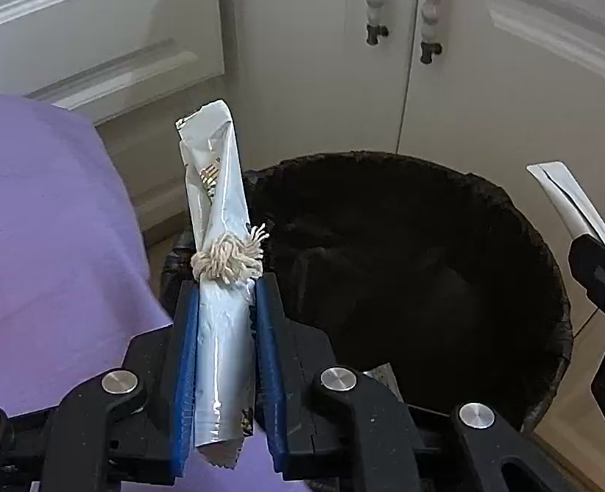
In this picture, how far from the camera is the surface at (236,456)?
approximately 10.1 centimeters
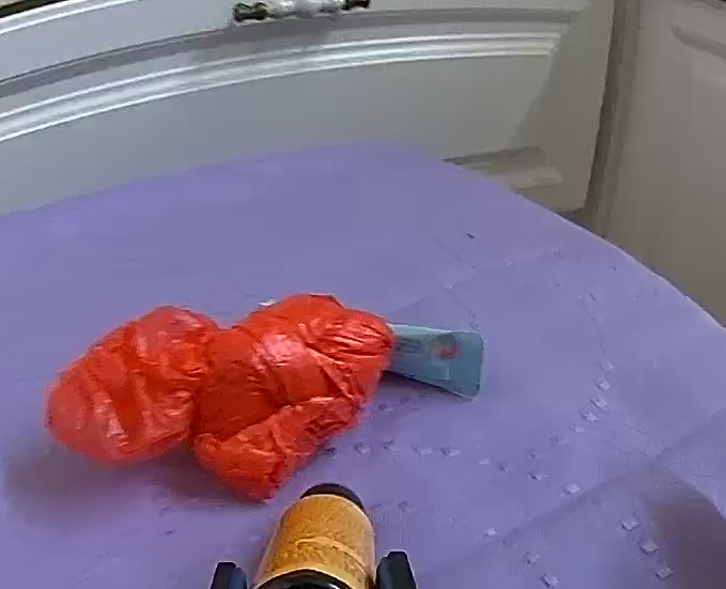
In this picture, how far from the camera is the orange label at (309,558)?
approximately 10.5 centimeters
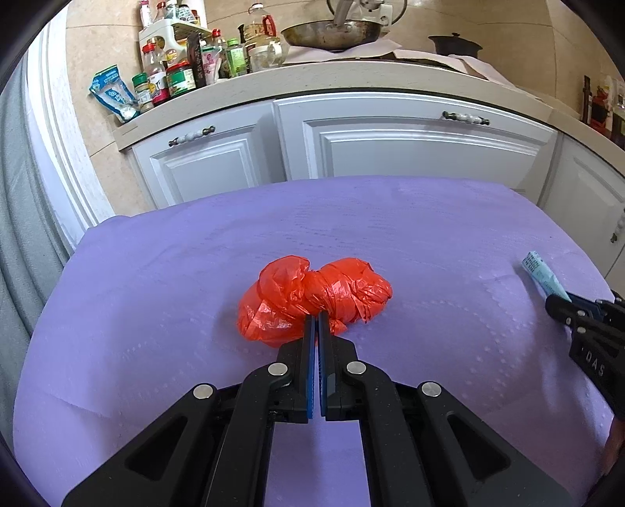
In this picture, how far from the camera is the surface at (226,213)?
approximately 26.8 centimeters
